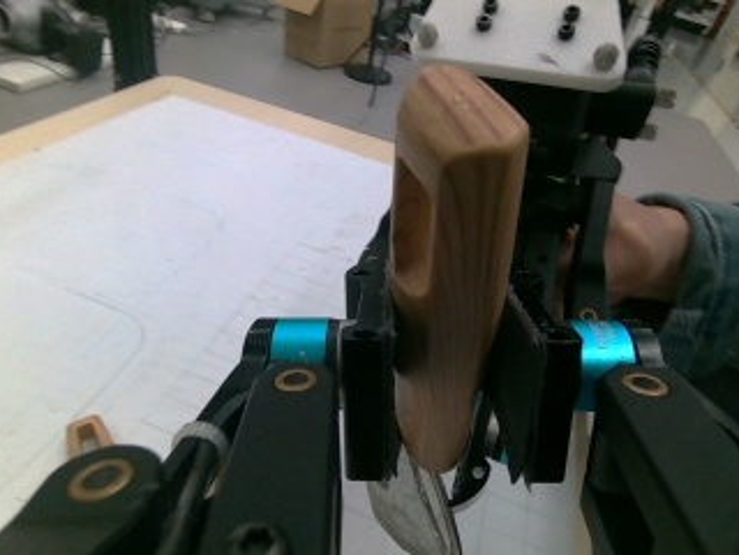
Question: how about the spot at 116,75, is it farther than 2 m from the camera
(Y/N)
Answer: N.

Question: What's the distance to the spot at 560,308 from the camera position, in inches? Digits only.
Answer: 6.4

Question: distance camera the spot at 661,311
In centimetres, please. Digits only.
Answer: 25.1

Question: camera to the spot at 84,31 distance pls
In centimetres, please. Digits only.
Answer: 208.0

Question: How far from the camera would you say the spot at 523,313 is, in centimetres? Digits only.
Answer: 8.3

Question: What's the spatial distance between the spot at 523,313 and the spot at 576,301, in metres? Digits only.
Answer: 0.083

